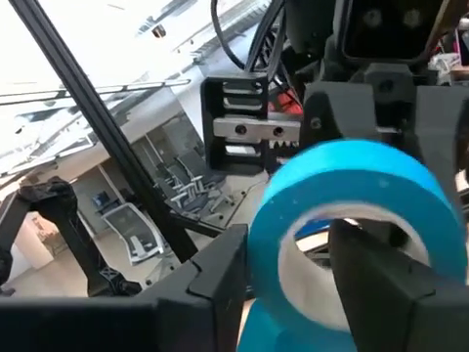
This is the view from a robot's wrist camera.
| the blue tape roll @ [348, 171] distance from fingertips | 1.4 inches |
